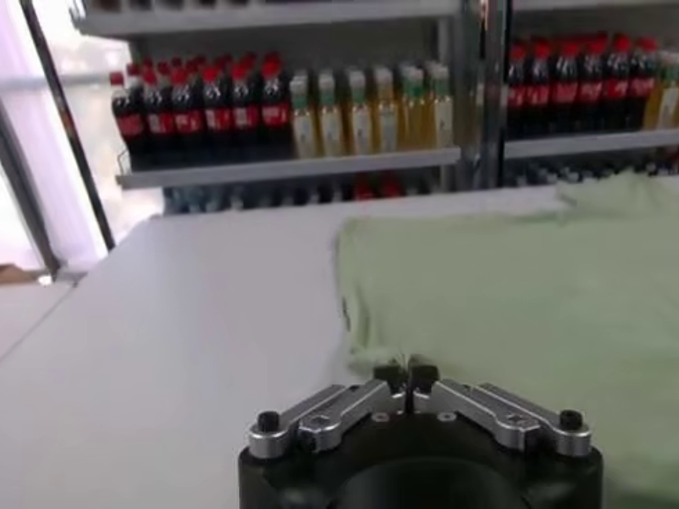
(1) How far from the camera would you say the spot at pixel [668, 119] is (centimetres)? Just the number.
Solution: 116.2
(2) Measure how much further back the spot at pixel [85, 43] is relative to the spot at pixel [126, 470]. [centimetres] Just the number.
Solution: 121.2
(3) Using depth, how far is the spot at pixel [85, 43] from the spot at pixel [143, 435] (centimetres)? Just the number.
Solution: 158.2
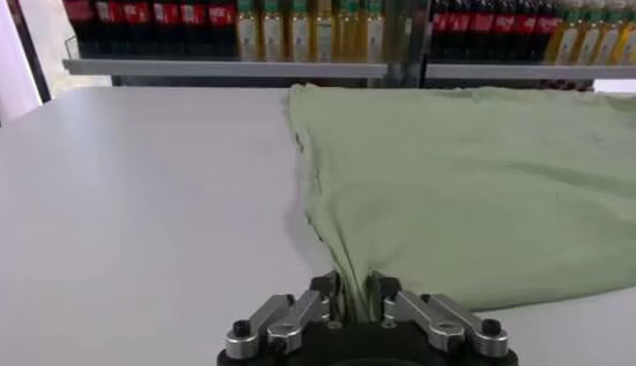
(4) How far from the camera would you say the spot at pixel [473, 241] is (centimetres)? Just the number.
Solution: 26.8
(5) Measure how much further back the spot at pixel [0, 29] is relative to the spot at pixel [619, 184]. [centimetres] Just the number.
Solution: 122.3
(6) Using depth, how far is the spot at pixel [468, 133] from the spot at pixel [340, 235] (centimetres)? Just the number.
Solution: 22.0
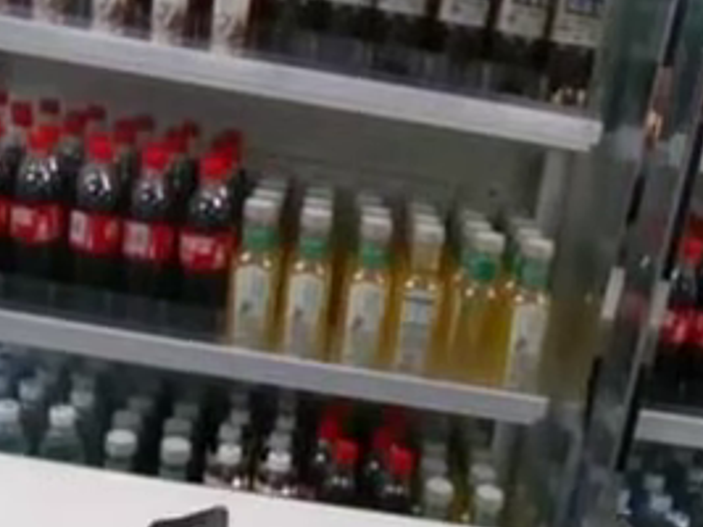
(7) How far from the camera would you say the spot at pixel [467, 291] is (centimetres)? Just the number.
Solution: 112.2
(8) Using depth, how far is the spot at pixel [98, 191] from the spot at pixel [261, 143] (centimetres)? Just the number.
Solution: 34.9
